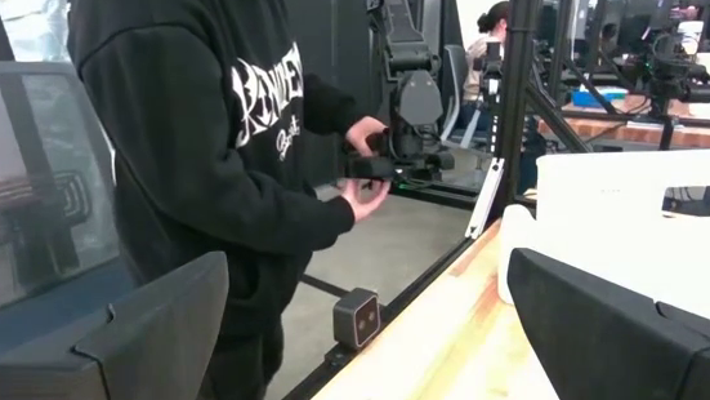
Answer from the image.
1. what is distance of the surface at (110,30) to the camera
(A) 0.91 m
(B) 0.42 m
(B) 0.42 m
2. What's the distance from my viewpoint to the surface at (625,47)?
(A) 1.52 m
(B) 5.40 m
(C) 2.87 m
(C) 2.87 m
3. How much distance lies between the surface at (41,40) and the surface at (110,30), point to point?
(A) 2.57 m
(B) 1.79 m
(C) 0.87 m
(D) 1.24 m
(B) 1.79 m
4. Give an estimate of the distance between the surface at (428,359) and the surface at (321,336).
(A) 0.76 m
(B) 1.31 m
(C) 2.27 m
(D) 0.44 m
(B) 1.31 m
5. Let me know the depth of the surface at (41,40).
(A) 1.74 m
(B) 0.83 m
(A) 1.74 m
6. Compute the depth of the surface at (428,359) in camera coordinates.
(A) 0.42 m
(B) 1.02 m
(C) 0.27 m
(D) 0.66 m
(A) 0.42 m
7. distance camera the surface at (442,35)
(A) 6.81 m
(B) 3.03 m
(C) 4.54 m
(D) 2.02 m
(B) 3.03 m
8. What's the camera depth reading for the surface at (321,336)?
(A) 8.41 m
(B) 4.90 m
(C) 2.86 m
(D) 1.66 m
(D) 1.66 m
